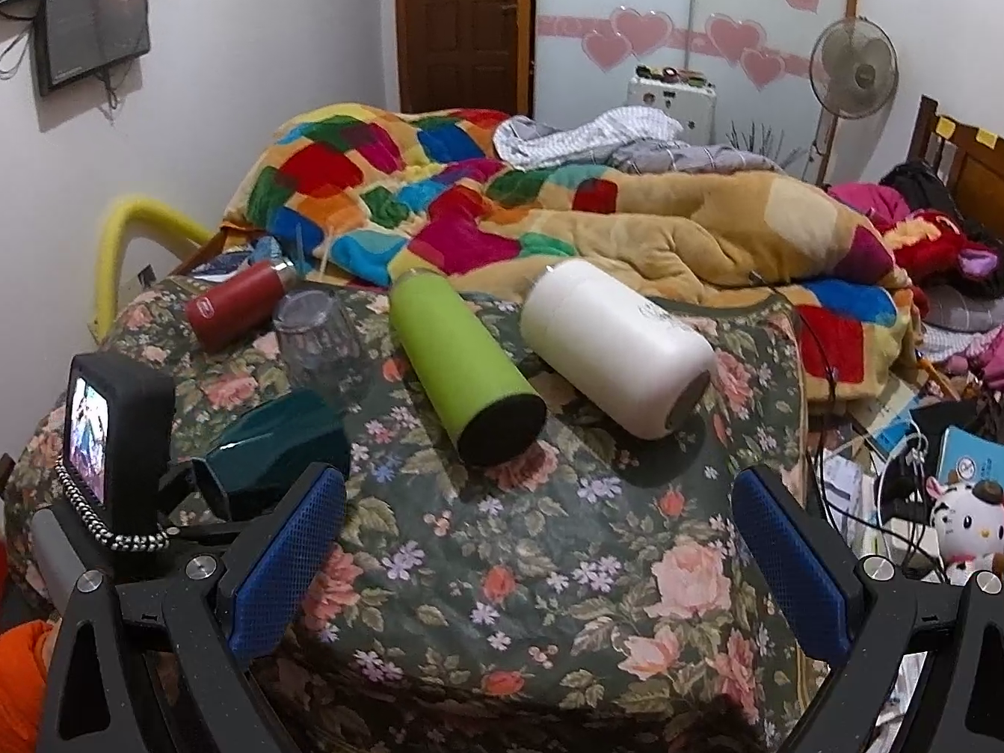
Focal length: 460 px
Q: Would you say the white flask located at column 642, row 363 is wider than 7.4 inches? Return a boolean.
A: False
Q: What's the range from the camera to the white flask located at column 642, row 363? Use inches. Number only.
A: 11.1
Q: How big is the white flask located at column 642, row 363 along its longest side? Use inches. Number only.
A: 5.6
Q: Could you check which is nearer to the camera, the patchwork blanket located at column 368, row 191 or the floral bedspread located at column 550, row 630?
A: floral bedspread
